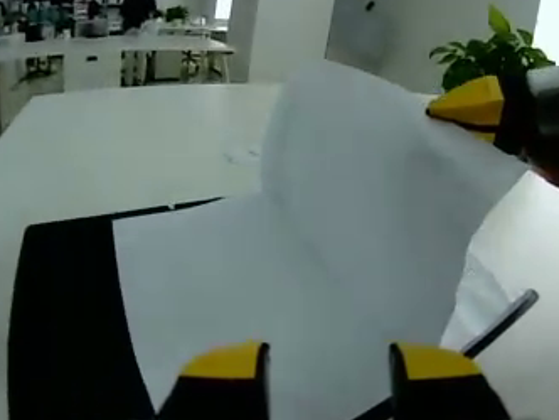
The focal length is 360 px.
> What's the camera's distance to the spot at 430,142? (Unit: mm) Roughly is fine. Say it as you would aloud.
Two hundred millimetres.
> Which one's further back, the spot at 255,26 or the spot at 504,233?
The spot at 255,26.
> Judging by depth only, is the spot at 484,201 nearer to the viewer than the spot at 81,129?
Yep.
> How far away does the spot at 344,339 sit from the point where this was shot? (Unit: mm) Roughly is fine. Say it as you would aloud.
Two hundred fifty-nine millimetres.
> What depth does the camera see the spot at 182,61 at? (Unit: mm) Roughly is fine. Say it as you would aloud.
Four thousand six hundred forty-two millimetres.
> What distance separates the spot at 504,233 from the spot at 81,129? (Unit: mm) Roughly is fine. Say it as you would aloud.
Seven hundred sixty-five millimetres.
